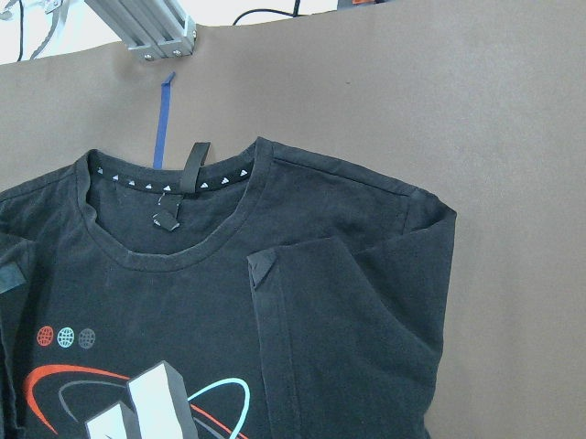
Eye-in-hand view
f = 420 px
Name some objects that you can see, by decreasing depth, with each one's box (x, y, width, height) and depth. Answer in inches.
blue tape strip: [153, 71, 23, 98], 17.1 in
black t-shirt: [0, 137, 456, 302], 13.2 in

